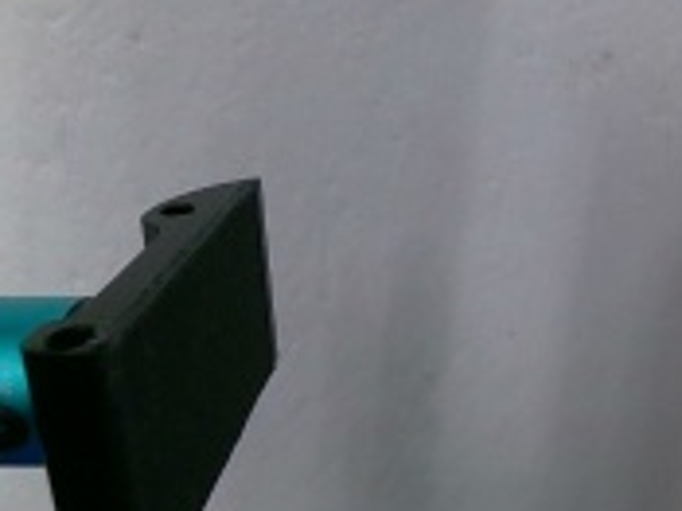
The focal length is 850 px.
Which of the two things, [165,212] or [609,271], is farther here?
[609,271]

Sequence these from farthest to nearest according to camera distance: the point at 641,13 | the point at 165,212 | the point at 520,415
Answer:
the point at 520,415 → the point at 641,13 → the point at 165,212

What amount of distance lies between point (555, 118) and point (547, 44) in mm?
12

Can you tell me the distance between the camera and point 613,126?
13.5cm

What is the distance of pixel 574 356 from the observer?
0.146 metres

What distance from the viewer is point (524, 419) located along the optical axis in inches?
5.97

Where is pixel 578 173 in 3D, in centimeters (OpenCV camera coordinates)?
(4.0, -1.4, 13.8)

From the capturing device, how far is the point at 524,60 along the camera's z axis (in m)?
0.135

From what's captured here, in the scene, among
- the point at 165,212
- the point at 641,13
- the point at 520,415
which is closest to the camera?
the point at 165,212

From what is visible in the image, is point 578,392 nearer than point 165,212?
No

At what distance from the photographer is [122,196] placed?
157 millimetres

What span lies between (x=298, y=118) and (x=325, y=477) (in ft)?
0.219

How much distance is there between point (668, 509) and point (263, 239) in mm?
93

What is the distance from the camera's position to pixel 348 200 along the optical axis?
14.8 cm

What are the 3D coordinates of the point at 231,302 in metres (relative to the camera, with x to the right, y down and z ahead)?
(-0.012, 0.005, 0.098)

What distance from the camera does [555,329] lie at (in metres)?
0.146

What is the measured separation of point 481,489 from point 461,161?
0.061 metres

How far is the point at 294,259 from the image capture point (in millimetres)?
153

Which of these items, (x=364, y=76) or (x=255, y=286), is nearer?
(x=255, y=286)

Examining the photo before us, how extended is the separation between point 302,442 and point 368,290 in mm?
32

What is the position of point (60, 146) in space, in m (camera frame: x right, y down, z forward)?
(-0.047, -0.019, 0.157)

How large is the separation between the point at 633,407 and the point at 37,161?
0.373 ft

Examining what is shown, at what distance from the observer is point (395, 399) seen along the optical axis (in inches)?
6.15
